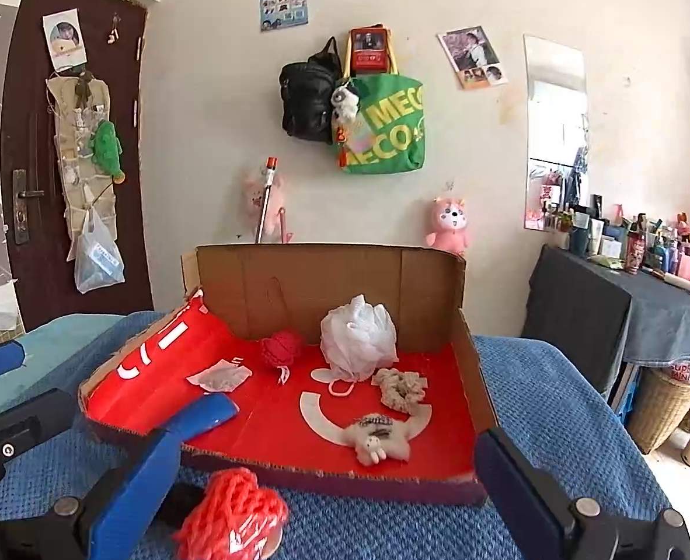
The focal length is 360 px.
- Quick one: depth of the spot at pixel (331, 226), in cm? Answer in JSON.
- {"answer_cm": 145.8}
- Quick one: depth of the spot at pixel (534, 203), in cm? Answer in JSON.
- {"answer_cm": 131.8}
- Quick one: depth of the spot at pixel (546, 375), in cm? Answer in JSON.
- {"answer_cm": 40.3}
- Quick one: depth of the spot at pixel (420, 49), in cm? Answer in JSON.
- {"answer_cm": 121.2}
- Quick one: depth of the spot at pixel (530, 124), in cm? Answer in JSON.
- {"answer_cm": 123.3}
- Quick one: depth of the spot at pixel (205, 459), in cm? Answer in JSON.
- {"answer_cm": 23.0}
